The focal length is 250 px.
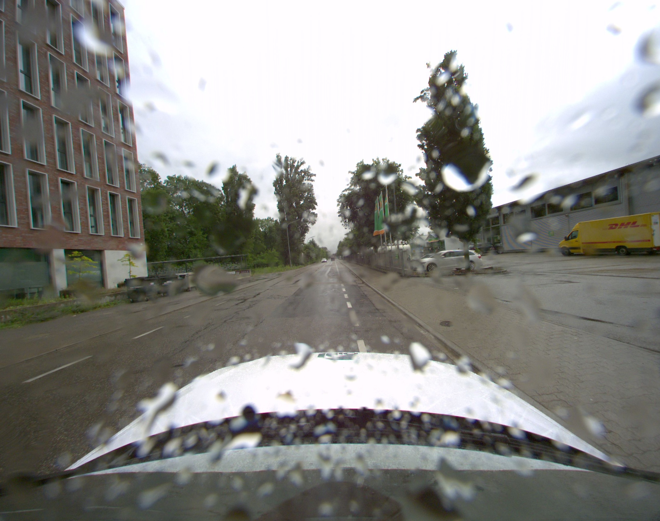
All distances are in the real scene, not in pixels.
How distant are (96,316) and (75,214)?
889cm

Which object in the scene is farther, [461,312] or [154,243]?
[154,243]

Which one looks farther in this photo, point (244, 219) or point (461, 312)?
point (244, 219)

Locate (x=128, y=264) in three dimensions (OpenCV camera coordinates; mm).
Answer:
(-14528, 358, 17372)

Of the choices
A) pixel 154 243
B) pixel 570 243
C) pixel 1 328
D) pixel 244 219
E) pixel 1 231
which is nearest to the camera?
pixel 1 328

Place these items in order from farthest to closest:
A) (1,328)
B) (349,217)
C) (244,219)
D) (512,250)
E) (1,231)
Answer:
(244,219), (512,250), (349,217), (1,231), (1,328)

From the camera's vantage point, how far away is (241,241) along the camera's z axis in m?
62.2

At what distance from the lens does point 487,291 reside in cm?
803

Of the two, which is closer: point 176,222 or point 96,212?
point 96,212

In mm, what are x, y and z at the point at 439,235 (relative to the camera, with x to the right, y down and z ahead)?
(6626, -1495, 15595)

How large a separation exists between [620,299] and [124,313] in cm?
1544

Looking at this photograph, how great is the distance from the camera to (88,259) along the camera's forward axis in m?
12.5

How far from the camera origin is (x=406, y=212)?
25.5 metres

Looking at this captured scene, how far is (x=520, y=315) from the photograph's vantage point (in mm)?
5114

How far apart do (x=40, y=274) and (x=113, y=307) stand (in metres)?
4.44

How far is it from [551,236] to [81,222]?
4190 centimetres

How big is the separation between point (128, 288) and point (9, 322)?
4348 mm

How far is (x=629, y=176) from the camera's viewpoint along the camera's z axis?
20447 millimetres

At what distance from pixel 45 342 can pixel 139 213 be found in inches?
612

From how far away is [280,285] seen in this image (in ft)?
52.5

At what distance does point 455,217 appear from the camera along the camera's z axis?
14328 mm

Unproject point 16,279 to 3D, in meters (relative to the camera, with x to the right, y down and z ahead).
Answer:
(-16.83, 1.09, 13.05)

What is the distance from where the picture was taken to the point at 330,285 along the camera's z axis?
14.5m
